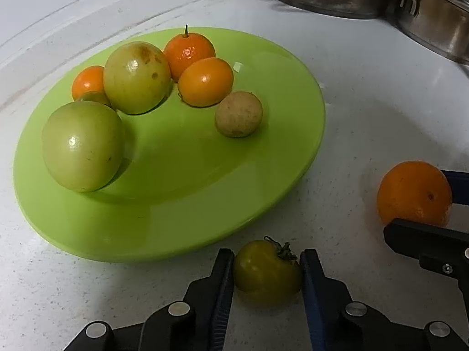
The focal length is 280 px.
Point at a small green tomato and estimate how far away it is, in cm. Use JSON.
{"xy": [267, 278], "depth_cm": 10.2}
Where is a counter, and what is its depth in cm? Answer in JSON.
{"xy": [361, 113], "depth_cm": 19.9}
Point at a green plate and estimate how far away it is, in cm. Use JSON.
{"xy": [197, 195], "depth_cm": 13.6}
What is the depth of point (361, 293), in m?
0.123
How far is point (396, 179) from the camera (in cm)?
12.6
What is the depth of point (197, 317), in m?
0.075
